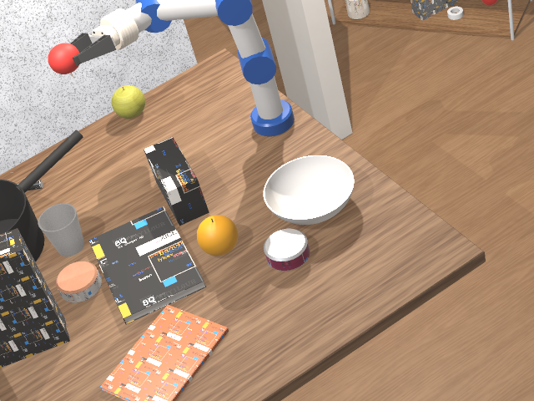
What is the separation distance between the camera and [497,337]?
117.19 inches

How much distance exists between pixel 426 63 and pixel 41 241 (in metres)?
1.98

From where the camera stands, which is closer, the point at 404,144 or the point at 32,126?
the point at 32,126

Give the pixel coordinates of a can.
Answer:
(286, 249)

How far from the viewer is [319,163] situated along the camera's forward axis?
7.339ft

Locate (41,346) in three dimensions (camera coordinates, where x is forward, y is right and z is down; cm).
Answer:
(207.2, -42.2, 27.2)

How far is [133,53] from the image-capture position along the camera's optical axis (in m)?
2.84

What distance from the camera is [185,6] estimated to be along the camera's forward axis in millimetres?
2244

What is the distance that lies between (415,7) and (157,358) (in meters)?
2.40

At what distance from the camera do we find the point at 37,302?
2003mm

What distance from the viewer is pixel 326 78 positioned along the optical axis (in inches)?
138.23

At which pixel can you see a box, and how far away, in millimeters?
(176, 180), 2205 millimeters

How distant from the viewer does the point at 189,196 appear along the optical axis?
221.5 cm

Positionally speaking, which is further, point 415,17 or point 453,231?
point 415,17

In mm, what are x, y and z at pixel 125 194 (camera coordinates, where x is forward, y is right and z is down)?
(2359, -301, -13)

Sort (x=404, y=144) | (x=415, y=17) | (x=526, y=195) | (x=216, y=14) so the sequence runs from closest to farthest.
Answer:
(x=216, y=14) < (x=526, y=195) < (x=404, y=144) < (x=415, y=17)

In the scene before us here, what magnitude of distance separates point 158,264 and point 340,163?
411 millimetres

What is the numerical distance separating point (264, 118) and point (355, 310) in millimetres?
566

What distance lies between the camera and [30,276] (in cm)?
196.1
